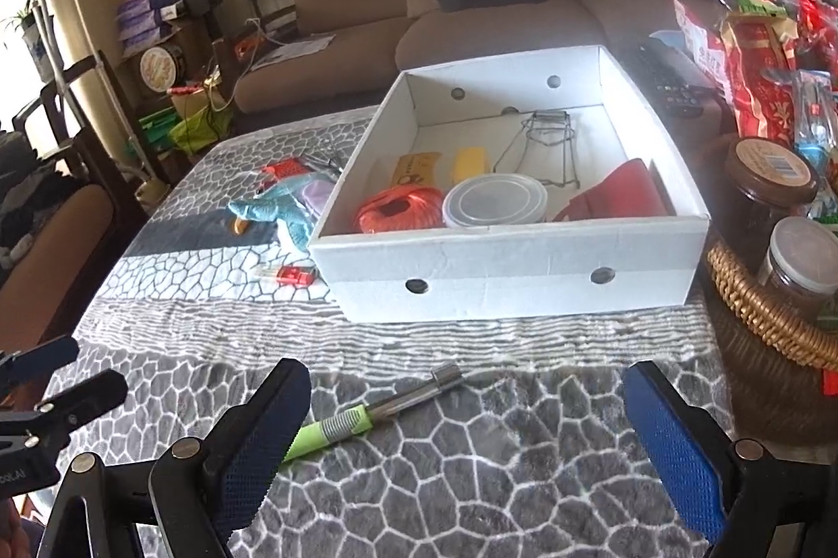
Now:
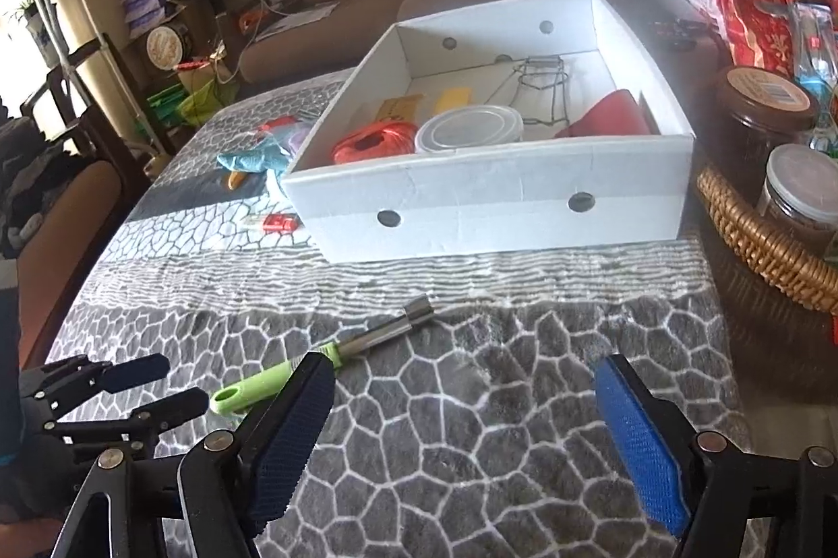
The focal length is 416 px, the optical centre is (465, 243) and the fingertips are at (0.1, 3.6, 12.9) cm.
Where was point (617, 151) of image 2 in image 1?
[640, 232]
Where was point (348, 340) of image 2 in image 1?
[377, 403]
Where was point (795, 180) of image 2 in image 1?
[795, 254]
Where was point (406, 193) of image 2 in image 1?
[437, 264]
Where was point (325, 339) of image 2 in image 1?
[353, 400]
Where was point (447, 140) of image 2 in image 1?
[474, 211]
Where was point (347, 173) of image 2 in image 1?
[379, 244]
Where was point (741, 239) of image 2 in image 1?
[745, 307]
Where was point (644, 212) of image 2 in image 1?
[658, 283]
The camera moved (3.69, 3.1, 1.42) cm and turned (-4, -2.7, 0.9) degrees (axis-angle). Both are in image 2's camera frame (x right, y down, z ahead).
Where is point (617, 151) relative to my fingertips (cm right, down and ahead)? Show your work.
Match in image 1: (640, 232)
Lens distortion: too large to triangulate
Estimated depth: about 25.0 cm
Right of the camera: about 9.7 cm
Down from the camera: about -5.9 cm
Offset = (right, down, depth) - fingertips = (9.7, -5.9, 25.0) - (0.1, 3.6, 12.9) = (9.6, -9.5, 12.1) cm
Between the fingers? no
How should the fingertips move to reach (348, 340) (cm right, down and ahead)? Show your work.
Match in image 1: (377, 403)
Lens distortion: small
Without the rotation = (377, 403) rotated by (4, 2.7, -0.9) degrees = (401, 370)
Disparity in x = 401 - 348 = 53 px
Pixels from centre = 401 - 465 = -64 px
Depth = (focal length * move right - pixels from centre * move ahead) / disparity = (416 * 3.69 - (-64) * 1.42) / 53 = (1535.04 - (-90.88)) / 53 = 1625.92 / 53 = 30.7 cm
Right of the camera: about -9.1 cm
Down from the camera: about 7.5 cm
Offset = (right, down, depth) - fingertips = (-9.1, 7.5, 30.7) - (0.1, 3.6, 12.9) = (-9.2, 3.9, 17.8) cm
Between the fingers? no
